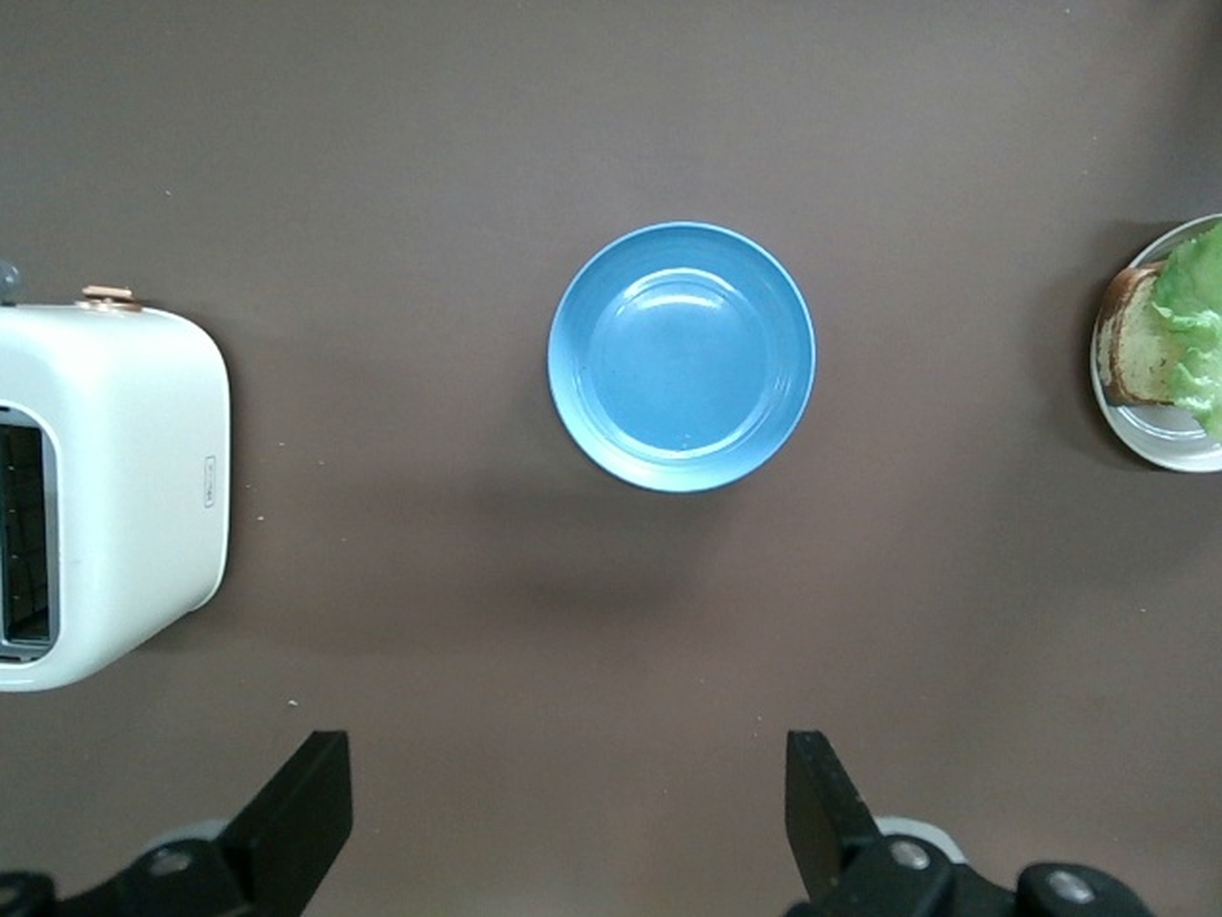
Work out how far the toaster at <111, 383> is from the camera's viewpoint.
The depth is 16.5 in.
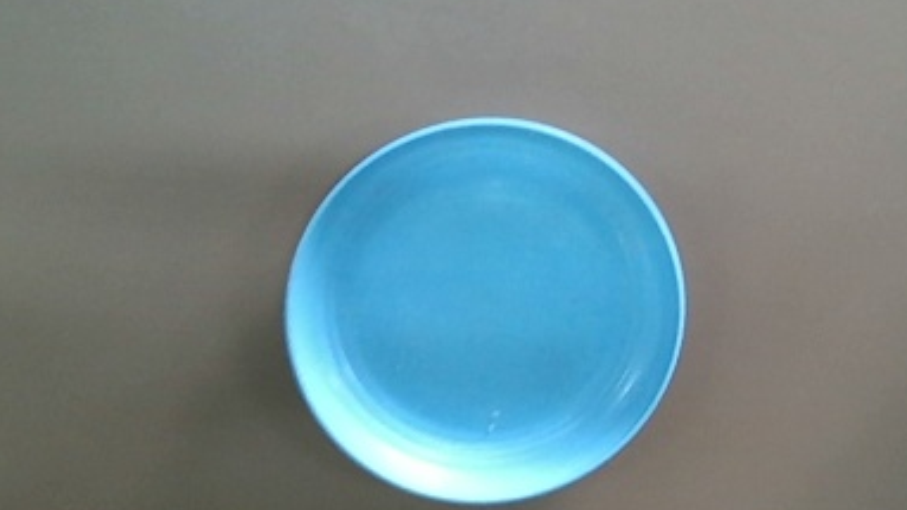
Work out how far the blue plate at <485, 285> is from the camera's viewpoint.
The depth is 18.7 in.
